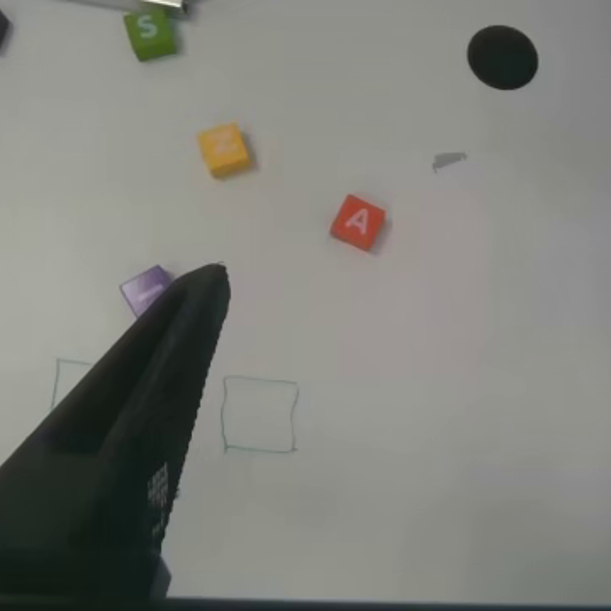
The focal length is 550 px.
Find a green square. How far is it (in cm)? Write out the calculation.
Location: (148, 24)
Endpoints: (130, 38), (170, 29)
Span in the image = √((170 − 130)² + (38 − 29)²) = 41 px
Physical span ≈ 2.9 cm
Depth = focal length × physical span ÷ span in the image = 550 × 2.9 ÷ 41 = 38.9 cm
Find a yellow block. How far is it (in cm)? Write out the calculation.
Location: (224, 151)
Endpoints: (214, 127), (232, 171)
Span in the image = √((232 − 214)² + (171 − 127)²) = 48 px
Physical span ≈ 3.4 cm
Depth = focal length × physical span ÷ span in the image = 550 × 3.4 ÷ 48 = 39.0 cm
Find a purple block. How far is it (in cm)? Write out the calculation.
Location: (133, 289)
Endpoints: (127, 301), (168, 278)
Span in the image = √((168 − 127)² + (301 − 278)²) = 47 px
Physical span ≈ 3.1 cm
Depth = focal length × physical span ÷ span in the image = 550 × 3.1 ÷ 47 = 36.3 cm
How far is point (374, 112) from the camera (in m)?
0.426
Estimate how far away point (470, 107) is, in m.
0.436
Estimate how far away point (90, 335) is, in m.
0.372
